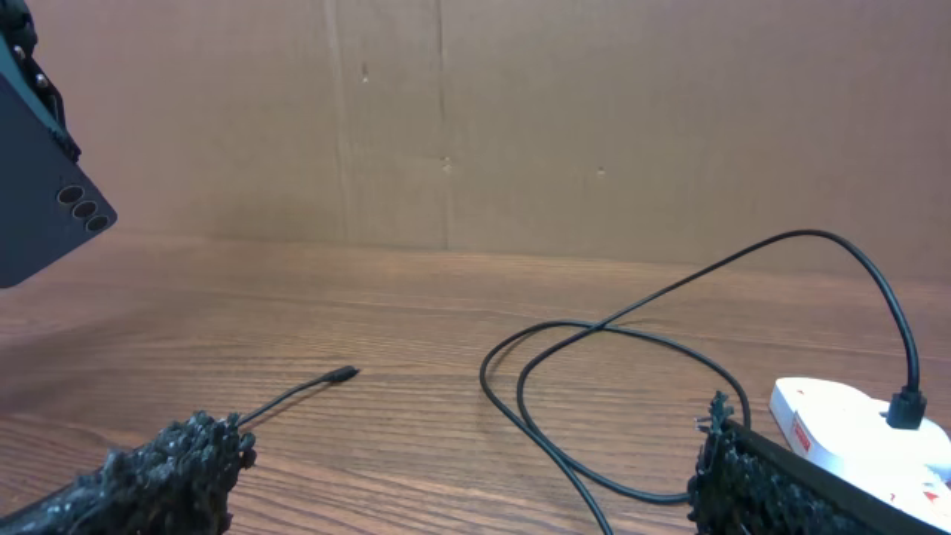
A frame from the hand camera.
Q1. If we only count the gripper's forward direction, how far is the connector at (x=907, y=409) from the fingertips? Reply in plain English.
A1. Looking down the gripper's axis, the fingertips are behind the connector at (x=907, y=409) by 0.134 m.

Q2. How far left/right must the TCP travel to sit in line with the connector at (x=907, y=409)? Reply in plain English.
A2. For the fingers to line up with the connector at (x=907, y=409), the hand should shift 0.236 m to the right.

